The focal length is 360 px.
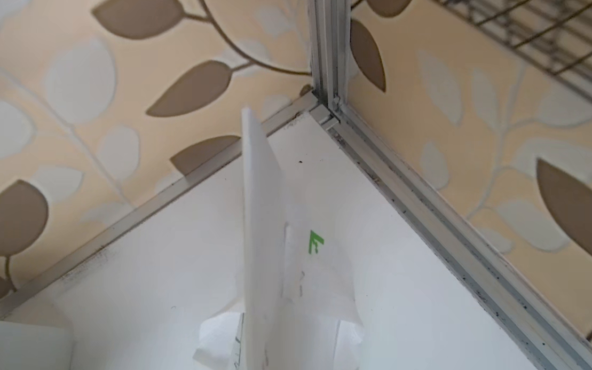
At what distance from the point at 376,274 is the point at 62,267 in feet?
1.358

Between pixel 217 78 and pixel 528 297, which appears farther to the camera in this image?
pixel 217 78

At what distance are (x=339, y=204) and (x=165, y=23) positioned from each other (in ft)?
0.865

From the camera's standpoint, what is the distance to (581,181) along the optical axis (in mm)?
300

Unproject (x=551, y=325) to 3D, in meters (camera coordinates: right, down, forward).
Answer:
(0.243, 0.130, 0.369)

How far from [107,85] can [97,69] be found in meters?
0.019

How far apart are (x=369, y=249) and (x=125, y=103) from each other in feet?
1.026

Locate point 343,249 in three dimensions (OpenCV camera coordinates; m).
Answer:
(0.052, 0.071, 0.416)

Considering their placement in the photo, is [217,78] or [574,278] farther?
[217,78]

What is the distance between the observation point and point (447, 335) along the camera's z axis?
36.0cm

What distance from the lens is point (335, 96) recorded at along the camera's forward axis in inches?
21.19

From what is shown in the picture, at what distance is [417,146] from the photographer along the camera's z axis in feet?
1.521

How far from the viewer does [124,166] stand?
0.435 m

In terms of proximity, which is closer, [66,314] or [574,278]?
[574,278]

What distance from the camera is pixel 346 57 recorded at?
502 millimetres

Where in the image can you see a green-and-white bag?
(261, 246)

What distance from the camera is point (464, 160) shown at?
1.330 feet

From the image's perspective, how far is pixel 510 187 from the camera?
1.212 feet
